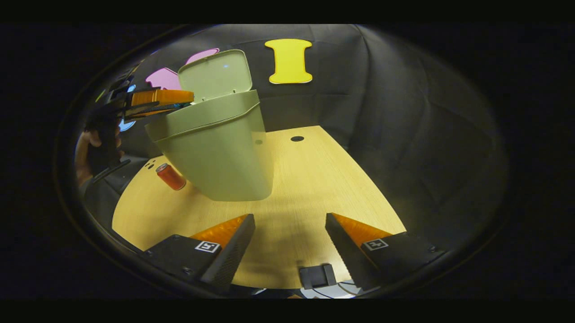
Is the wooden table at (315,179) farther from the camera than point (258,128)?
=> yes
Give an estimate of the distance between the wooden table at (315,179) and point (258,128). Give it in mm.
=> 196 mm
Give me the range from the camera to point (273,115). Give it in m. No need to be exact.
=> 0.54 m
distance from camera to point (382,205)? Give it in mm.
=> 248 mm
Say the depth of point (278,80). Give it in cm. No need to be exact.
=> 39 cm
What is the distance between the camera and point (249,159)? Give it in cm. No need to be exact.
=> 23 cm
